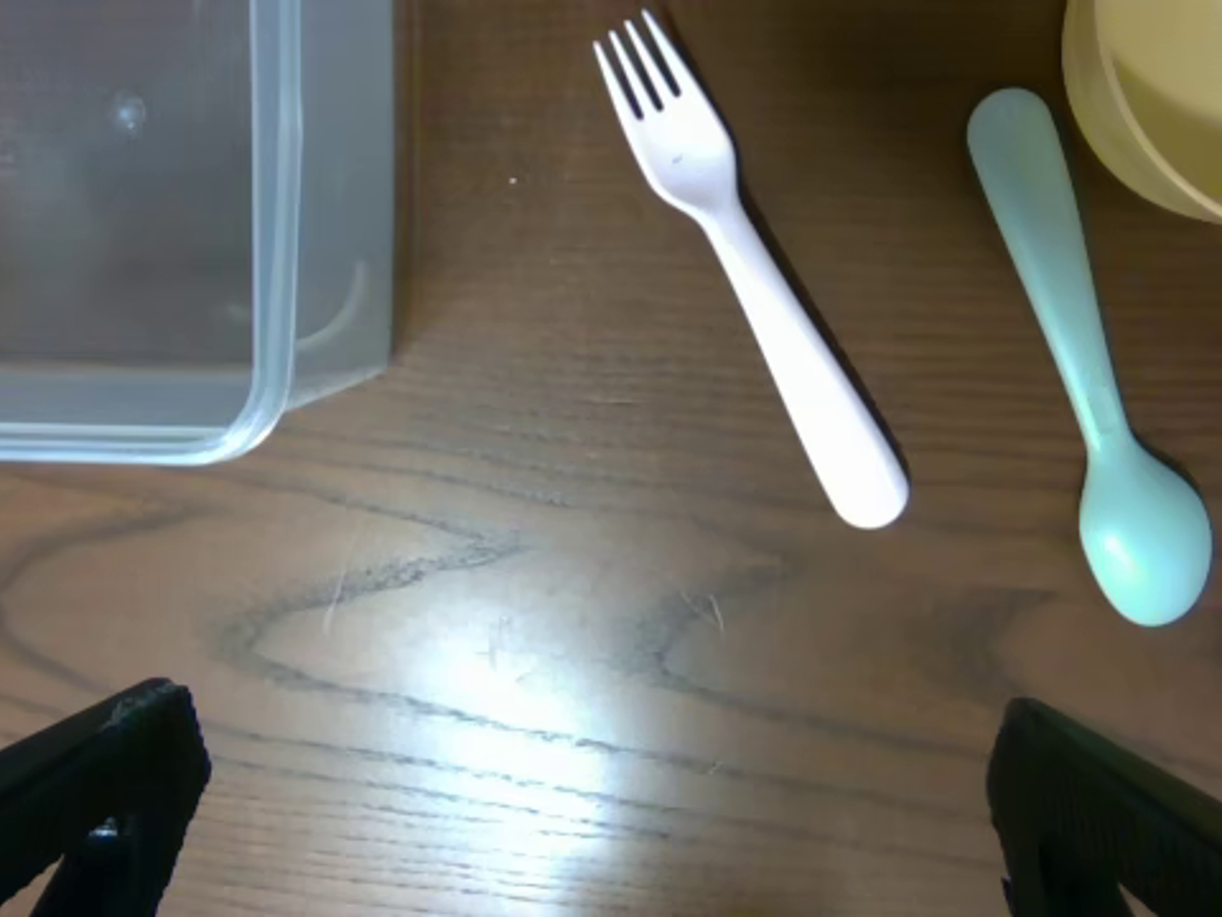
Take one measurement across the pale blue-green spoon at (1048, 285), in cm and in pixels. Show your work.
Actual size ≈ 15.7 cm
Edge pixels: (977, 105), (1178, 615)
Size in the image = √((1178 - 977)² + (615 - 105)²) = 548 px
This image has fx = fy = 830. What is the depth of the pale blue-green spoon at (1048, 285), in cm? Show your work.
Distance from the camera = focal length · actual size / size in the image = 830 · 15.7 / 548 = 23.8 cm
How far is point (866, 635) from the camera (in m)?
0.26
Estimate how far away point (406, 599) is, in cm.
27.2
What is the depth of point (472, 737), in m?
0.28
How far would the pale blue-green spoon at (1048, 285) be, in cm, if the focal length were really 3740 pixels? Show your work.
Distance from the camera = focal length · actual size / size in the image = 3740 · 15.7 / 548 = 107.1 cm
